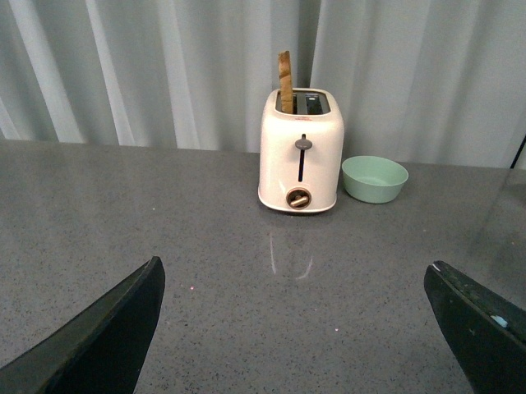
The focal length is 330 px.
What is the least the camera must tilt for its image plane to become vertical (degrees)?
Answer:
31 deg
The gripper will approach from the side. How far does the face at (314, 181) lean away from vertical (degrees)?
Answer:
1 deg
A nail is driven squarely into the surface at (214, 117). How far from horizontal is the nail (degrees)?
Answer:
2 deg
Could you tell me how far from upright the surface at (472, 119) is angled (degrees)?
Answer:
4 deg
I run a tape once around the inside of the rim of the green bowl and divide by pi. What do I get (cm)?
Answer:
12 centimetres
